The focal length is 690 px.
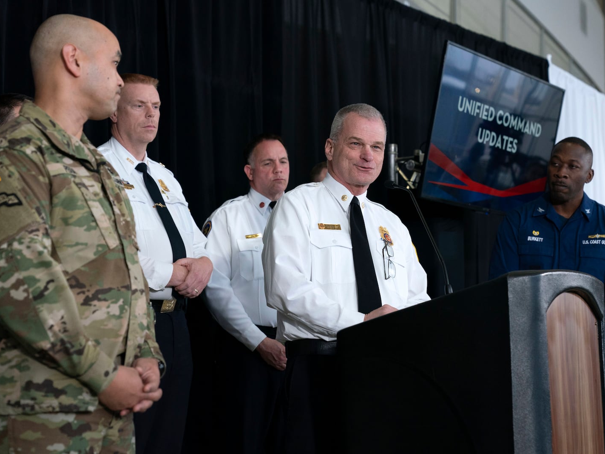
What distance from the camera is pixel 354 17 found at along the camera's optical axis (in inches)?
182

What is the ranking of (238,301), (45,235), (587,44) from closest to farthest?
(45,235) → (238,301) → (587,44)

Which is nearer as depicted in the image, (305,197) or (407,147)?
(305,197)

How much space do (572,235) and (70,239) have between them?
269 centimetres

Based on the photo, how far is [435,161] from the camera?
13.8 feet

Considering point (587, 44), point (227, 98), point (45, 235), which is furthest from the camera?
point (587, 44)

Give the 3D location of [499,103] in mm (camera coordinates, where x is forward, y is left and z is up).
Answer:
(4659, -1343, 839)

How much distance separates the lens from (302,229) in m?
2.21

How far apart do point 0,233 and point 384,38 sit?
392cm

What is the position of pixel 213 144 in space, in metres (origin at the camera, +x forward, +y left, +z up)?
(3.77, 0.49, 0.45)

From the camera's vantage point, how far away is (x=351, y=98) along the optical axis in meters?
4.51

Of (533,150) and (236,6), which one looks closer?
(236,6)

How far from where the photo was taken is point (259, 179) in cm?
337

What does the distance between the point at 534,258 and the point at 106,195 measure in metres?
2.46

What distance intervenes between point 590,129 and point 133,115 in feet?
15.7

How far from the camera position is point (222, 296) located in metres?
2.96

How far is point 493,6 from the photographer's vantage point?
628cm

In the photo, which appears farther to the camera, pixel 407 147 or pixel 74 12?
pixel 407 147

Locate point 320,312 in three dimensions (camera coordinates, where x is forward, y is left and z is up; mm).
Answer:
(1991, -52, -248)

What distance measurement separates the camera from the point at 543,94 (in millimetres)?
5011

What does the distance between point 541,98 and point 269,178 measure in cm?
261

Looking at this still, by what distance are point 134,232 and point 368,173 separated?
0.99 meters

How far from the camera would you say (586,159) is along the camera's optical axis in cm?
349
